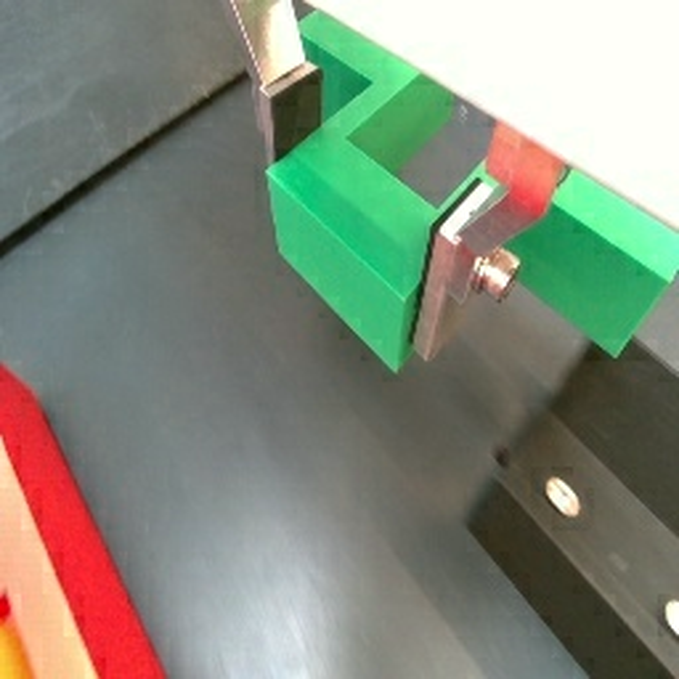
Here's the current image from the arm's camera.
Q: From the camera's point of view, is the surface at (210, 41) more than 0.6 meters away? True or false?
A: False.
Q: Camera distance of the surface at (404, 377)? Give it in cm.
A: ~21.1 centimeters.
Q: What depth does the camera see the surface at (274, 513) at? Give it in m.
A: ~0.187 meters.
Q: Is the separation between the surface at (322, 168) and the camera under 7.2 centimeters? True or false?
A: False.
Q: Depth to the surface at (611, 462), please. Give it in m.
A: ~0.180 meters.
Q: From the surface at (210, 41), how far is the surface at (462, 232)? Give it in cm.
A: ~26.7 centimeters.
